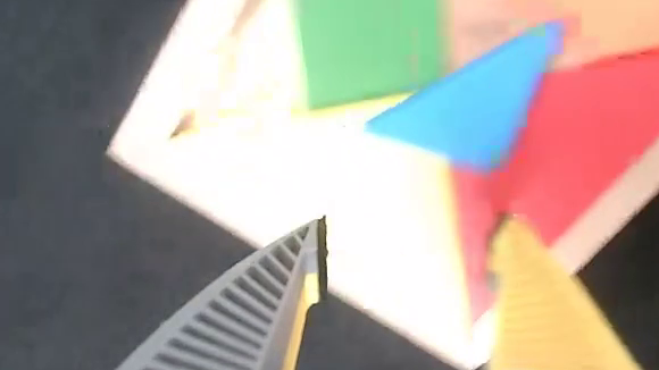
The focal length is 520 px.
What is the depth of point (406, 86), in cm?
12.7
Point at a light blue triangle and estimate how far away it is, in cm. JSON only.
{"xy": [477, 101], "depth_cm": 12.4}
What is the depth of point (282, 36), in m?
0.127
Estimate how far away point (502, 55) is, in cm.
12.0
